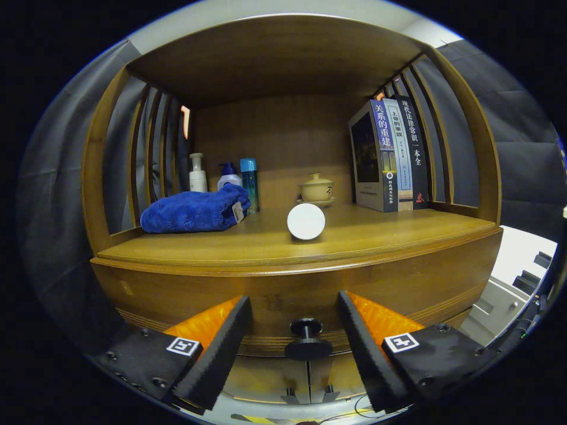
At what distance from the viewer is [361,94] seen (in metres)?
0.439

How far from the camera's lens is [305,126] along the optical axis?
474 millimetres

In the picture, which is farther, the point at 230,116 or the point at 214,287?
the point at 230,116

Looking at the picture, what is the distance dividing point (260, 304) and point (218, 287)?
0.118 feet

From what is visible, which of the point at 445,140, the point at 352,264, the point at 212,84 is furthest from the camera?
the point at 212,84

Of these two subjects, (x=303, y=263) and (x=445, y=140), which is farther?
(x=445, y=140)

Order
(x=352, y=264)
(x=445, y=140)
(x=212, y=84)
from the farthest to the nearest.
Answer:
1. (x=212, y=84)
2. (x=445, y=140)
3. (x=352, y=264)

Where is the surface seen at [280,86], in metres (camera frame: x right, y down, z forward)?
(-0.014, -0.411, 0.438)

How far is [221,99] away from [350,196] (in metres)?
0.509

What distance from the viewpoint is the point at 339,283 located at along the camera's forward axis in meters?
0.130

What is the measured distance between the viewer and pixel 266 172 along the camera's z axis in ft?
1.659

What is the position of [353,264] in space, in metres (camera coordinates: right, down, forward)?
(0.050, 0.043, 0.129)

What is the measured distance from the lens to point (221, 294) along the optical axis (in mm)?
135

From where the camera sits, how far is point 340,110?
0.461 m

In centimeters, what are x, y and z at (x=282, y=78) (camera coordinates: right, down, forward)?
(-0.9, -42.8, 41.1)

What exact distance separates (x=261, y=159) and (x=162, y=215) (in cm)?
31.8

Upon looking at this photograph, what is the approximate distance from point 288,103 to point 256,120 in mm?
109

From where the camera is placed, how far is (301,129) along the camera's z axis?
47.6 cm

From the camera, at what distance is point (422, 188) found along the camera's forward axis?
0.288 m

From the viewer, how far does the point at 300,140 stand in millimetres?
483

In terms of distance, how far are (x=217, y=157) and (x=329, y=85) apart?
1.321 ft

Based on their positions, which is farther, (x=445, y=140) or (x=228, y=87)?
(x=228, y=87)

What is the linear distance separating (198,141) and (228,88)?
0.207 m
